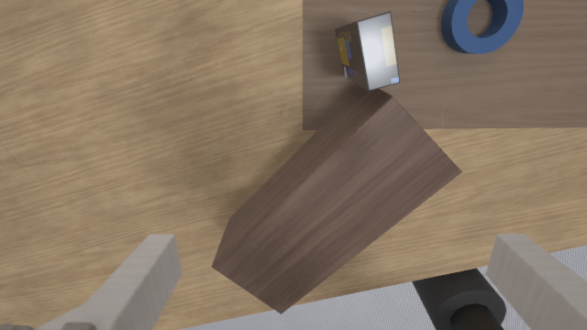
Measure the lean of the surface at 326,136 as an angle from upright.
approximately 0 degrees

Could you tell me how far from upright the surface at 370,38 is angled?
approximately 90 degrees

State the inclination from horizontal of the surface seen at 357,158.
approximately 0 degrees

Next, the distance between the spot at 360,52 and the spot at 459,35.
approximately 4.9 in

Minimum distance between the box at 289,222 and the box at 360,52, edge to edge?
approximately 0.4 in

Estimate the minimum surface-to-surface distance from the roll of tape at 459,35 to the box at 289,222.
approximately 2.8 in

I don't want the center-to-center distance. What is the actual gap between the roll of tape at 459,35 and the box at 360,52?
approximately 2.8 in

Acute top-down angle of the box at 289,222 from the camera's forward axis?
approximately 43 degrees

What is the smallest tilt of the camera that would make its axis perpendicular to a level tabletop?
approximately 22 degrees

